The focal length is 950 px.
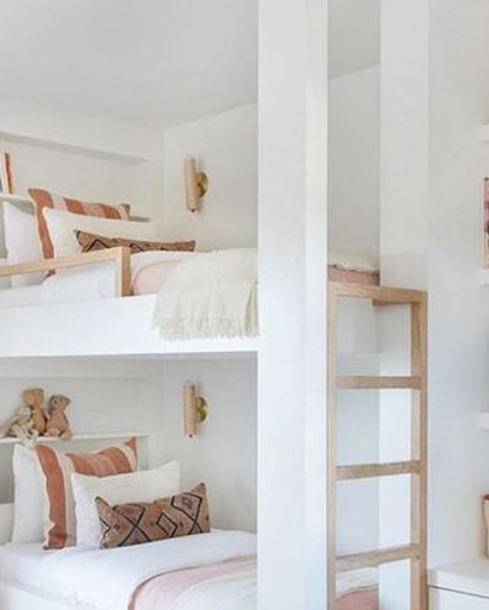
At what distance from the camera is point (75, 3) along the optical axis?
10.9 ft

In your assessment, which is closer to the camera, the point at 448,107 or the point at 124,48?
the point at 448,107

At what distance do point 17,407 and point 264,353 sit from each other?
7.14 ft

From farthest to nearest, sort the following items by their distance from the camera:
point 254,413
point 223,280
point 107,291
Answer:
1. point 254,413
2. point 107,291
3. point 223,280

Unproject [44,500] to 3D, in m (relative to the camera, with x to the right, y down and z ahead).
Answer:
(-0.87, 0.85, 4.17)

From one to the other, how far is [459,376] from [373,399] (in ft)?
2.10

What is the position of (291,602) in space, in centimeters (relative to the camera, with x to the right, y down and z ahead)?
(13, 83, 263)

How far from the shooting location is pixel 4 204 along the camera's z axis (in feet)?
14.6

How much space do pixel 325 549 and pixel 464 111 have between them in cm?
151

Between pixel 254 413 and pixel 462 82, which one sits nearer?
pixel 462 82

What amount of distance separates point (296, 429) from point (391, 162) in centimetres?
101

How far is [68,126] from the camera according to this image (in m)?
4.67

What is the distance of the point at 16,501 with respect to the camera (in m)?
4.25

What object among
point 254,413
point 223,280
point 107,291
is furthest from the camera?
point 254,413

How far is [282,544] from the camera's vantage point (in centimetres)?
267

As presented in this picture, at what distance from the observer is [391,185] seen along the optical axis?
313 cm

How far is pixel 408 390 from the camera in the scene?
3013 millimetres

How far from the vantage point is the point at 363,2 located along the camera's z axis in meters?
3.27

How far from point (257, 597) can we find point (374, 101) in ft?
6.94

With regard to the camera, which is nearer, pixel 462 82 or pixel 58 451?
pixel 462 82

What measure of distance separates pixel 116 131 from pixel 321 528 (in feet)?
9.21

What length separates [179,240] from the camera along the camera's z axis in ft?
16.4

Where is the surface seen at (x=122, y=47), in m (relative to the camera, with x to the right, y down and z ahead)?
(-0.47, -1.00, 3.77)
